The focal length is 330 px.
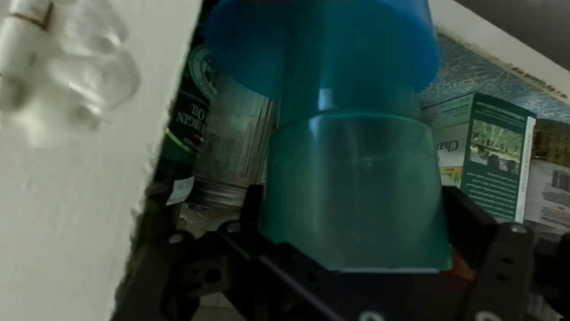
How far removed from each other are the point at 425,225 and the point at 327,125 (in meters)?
0.054

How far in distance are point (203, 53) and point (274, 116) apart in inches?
3.64

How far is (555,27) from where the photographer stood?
1.023 feet

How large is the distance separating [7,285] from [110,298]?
1.07 inches

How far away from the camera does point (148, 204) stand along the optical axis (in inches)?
6.80

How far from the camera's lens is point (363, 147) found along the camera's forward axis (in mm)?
126

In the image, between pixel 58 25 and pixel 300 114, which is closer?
pixel 58 25

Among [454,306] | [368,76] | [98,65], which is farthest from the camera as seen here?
[368,76]

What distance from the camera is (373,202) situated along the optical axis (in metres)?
0.121

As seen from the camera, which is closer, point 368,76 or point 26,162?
point 26,162

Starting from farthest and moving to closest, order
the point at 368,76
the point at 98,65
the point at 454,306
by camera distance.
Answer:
1. the point at 368,76
2. the point at 98,65
3. the point at 454,306

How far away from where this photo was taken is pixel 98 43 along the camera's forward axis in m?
0.104

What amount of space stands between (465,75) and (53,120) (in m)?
0.256

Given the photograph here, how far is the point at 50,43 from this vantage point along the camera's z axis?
0.099 meters

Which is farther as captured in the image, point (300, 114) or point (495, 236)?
point (300, 114)

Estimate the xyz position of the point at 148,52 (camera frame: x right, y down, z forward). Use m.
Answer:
(-0.047, -0.037, 0.111)

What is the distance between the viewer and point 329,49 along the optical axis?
14.0 cm

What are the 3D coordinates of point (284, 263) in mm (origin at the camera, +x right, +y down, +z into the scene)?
(-1, 28, 90)

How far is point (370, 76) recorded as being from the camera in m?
0.136

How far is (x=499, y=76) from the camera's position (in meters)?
0.236

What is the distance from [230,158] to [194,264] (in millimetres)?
137

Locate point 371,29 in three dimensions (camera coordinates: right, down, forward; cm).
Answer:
(3.7, -5.7, 14.2)

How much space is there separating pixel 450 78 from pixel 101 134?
0.805 ft
